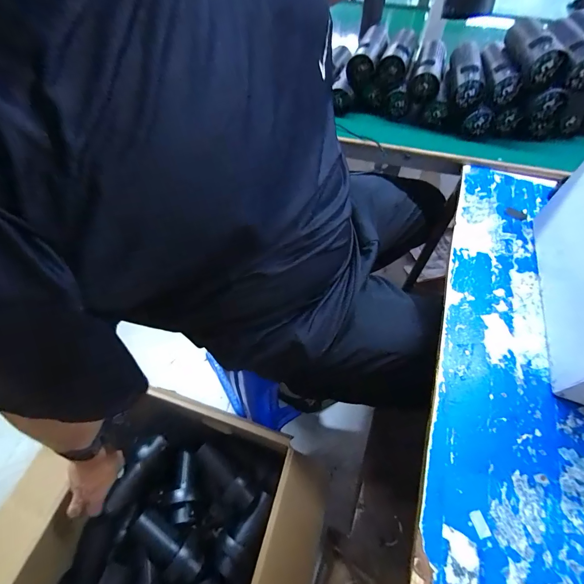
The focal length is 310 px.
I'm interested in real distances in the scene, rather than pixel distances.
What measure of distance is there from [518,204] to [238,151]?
52.3 cm

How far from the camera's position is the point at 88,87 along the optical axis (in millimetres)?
151

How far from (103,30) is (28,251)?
4.73 inches

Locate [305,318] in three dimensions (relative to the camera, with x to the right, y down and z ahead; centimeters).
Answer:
(1.7, 3.4, 40.1)

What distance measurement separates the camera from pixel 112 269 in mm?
238

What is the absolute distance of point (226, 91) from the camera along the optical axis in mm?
198

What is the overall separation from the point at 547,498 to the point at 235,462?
60.8cm

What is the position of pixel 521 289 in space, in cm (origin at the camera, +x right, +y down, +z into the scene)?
(31.6, -0.3, 43.0)

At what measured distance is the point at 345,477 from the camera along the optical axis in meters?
0.89

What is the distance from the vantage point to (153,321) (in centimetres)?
38.6

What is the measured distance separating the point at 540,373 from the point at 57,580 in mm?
973

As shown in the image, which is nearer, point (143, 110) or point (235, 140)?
point (143, 110)

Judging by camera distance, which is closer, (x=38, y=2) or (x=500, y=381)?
(x=38, y=2)

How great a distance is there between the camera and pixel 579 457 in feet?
1.04

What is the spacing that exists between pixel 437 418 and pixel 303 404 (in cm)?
52.0

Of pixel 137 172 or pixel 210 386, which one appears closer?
pixel 137 172

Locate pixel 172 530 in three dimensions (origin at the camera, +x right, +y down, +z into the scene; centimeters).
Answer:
(-25.3, 50.4, 65.9)

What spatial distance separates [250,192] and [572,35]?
67.3 centimetres

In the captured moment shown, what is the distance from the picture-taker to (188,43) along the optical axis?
17.0cm

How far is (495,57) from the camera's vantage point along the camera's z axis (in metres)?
0.58

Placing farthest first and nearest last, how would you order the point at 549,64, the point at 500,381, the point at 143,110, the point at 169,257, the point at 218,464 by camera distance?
the point at 218,464
the point at 549,64
the point at 500,381
the point at 169,257
the point at 143,110

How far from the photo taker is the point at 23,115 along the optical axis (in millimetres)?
142

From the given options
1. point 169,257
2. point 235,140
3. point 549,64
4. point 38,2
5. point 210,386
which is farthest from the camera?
point 210,386
